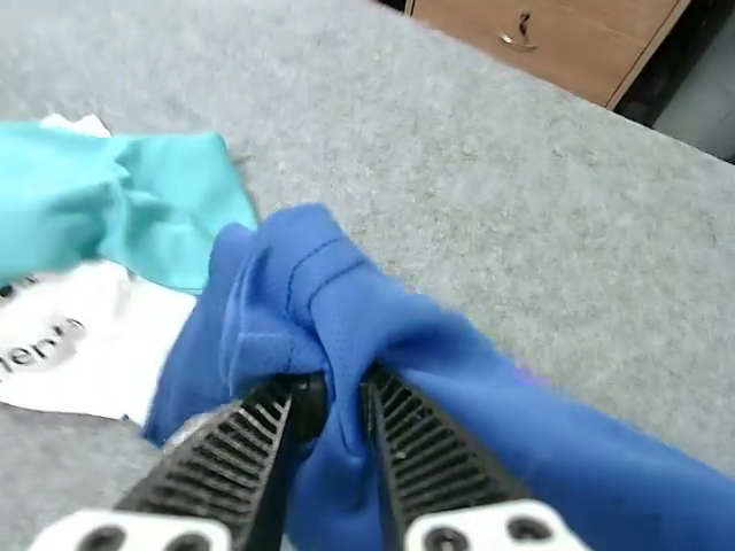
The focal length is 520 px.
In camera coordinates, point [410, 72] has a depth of eighteen inches.
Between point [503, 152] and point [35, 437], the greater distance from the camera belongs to point [503, 152].
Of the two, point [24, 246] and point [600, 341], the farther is point [600, 341].
